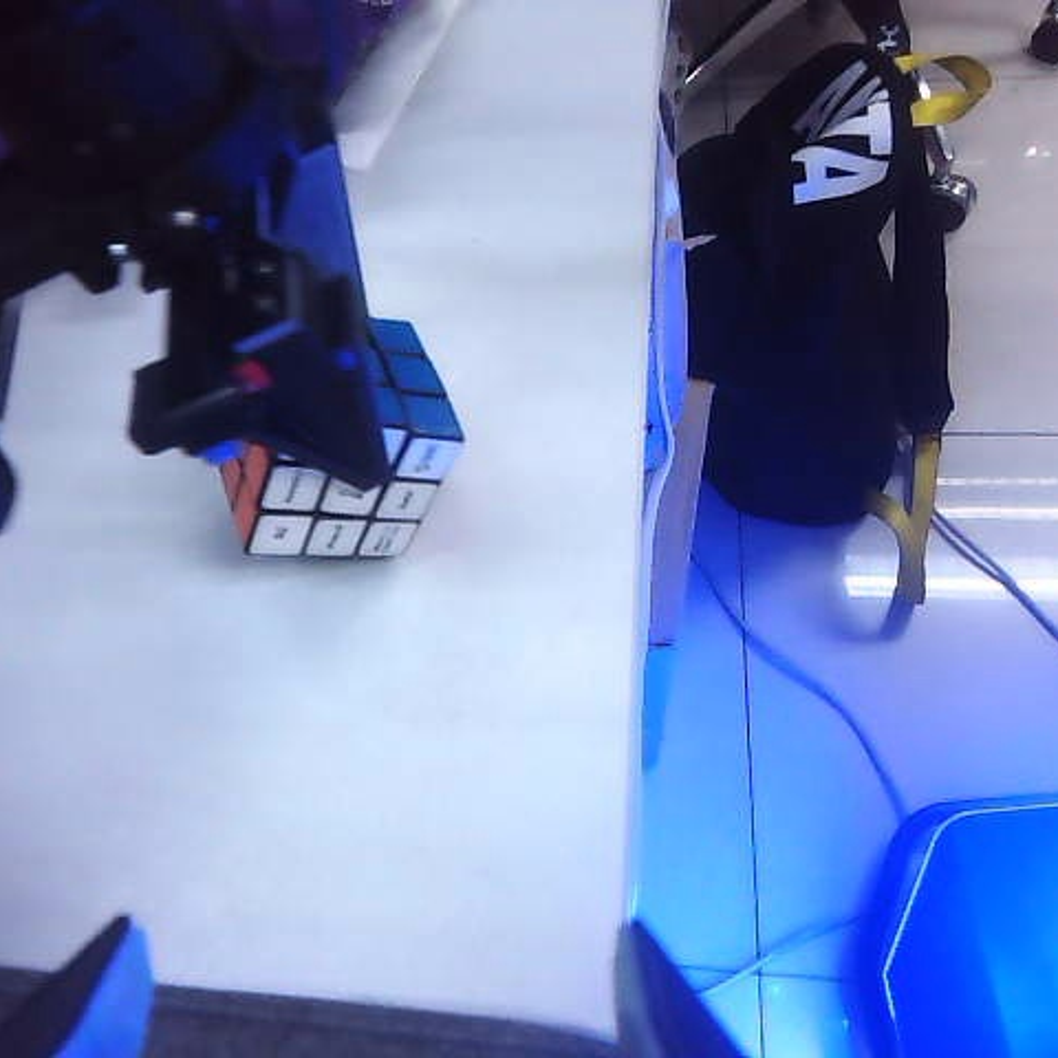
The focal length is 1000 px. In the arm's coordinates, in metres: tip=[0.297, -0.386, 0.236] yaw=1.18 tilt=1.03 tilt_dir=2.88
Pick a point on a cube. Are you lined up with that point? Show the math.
Cube: pixel (294, 508)
Where the gripper would land if it went straight down: (593, 1038)
Gap right in the picture ≈ -0.081 m
Gap up in the picture ≈ 0.142 m
Picture right, in the arm's axes = (cos(yaw), sin(yaw)) = (cos(1.18), sin(1.18)) = (0.381, 0.925)
Picture up, in the arm's axes = (-sin(yaw), cos(yaw)) = (-0.925, 0.381)
Move = gap right × picture right + gap up × picture up = -0.081 × (0.381, 0.925) + 0.142 × (-0.925, 0.381) = (-0.162, -0.021) m
New position = tip + move = (0.297, -0.386) + (-0.162, -0.021) = (0.135, -0.407) m
Distance to move = √((-0.162)² + (-0.021)²) = 0.163 m
Lined up (within 0.02 m)? 0.163 ≥ 0.02, so no
